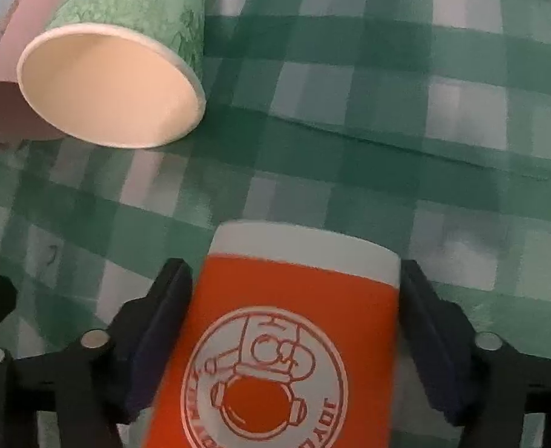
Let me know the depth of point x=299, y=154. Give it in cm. about 15.6 cm
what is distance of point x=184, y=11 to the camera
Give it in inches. about 5.3 in
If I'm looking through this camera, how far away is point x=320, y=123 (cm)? about 15.5 cm
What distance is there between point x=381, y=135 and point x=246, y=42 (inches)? about 3.4 in
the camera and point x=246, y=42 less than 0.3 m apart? yes
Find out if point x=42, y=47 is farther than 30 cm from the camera no
